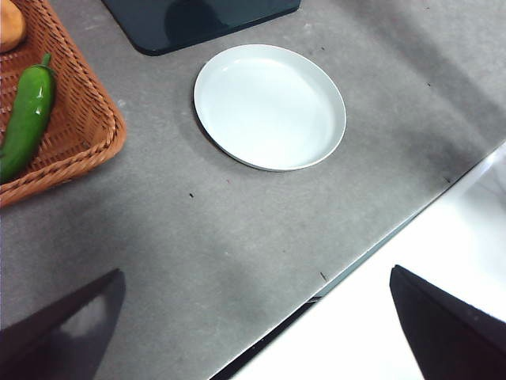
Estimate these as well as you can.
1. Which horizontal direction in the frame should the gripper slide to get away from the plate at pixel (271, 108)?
Left.
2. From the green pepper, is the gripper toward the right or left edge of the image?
Right.
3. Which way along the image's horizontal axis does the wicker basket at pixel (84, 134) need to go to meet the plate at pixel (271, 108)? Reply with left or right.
Right.
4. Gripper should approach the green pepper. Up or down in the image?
Up.
